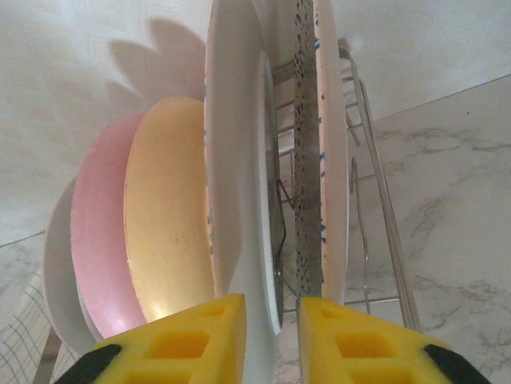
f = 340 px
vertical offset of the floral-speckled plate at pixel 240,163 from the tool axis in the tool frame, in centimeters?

3.2 centimeters up

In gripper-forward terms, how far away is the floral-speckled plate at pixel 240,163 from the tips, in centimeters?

approximately 3.2 centimeters

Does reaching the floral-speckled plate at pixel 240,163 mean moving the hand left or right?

left

